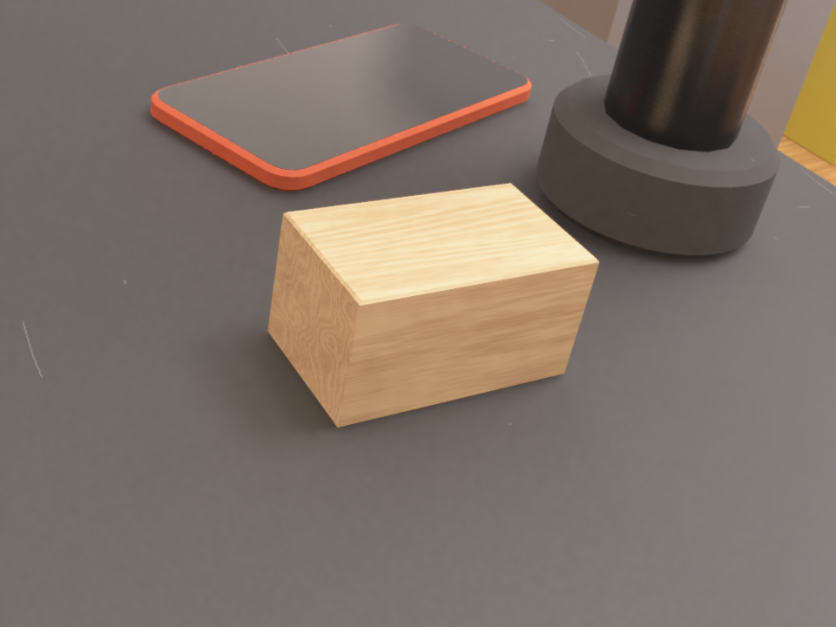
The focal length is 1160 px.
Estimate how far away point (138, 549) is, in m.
0.255
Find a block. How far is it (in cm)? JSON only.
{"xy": [426, 299], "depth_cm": 28.8}
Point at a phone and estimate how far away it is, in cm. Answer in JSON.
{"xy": [338, 104], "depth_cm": 44.2}
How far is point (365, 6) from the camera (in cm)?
55.7
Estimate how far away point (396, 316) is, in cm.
28.6
